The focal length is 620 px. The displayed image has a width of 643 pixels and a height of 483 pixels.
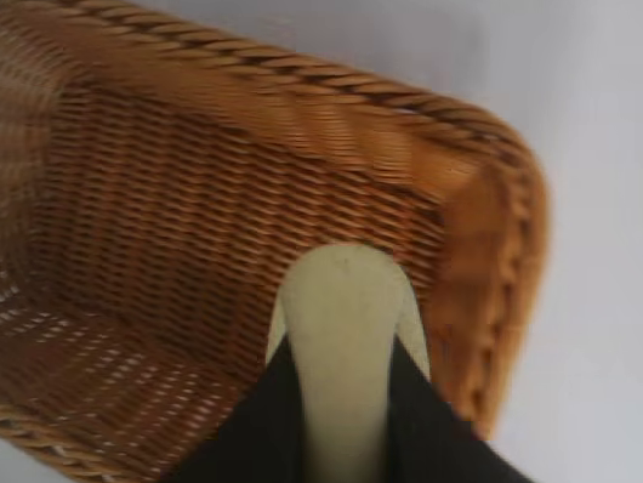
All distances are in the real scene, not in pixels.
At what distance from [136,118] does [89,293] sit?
97mm

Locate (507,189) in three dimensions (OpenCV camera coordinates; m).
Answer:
(0.056, -0.016, 0.187)

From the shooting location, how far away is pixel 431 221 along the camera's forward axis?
0.279m

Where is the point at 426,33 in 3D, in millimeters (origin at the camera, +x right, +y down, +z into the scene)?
(48, -95, 280)

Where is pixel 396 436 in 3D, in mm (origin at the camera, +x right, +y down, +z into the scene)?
(10, 26, 83)

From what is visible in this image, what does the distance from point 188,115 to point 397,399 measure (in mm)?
254

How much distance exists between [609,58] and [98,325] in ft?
0.906

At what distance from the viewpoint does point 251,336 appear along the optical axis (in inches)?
12.17

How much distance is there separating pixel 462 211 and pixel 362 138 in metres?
0.048

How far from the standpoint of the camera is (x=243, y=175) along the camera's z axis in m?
0.309

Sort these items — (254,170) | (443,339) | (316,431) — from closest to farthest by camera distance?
(316,431)
(443,339)
(254,170)

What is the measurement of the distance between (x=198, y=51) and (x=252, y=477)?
7.21 inches

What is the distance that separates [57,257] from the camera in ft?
1.138

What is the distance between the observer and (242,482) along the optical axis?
71mm

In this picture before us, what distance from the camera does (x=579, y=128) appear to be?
26.5 centimetres

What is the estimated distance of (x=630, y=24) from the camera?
25.6 centimetres

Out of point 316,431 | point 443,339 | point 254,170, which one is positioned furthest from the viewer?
point 254,170

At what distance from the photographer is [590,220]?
26.7 cm

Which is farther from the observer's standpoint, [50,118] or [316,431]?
[50,118]

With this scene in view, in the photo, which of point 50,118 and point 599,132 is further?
point 50,118

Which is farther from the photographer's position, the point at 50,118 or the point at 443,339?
the point at 50,118

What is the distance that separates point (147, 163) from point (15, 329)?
0.345 ft

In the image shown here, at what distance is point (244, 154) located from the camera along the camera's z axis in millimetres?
307
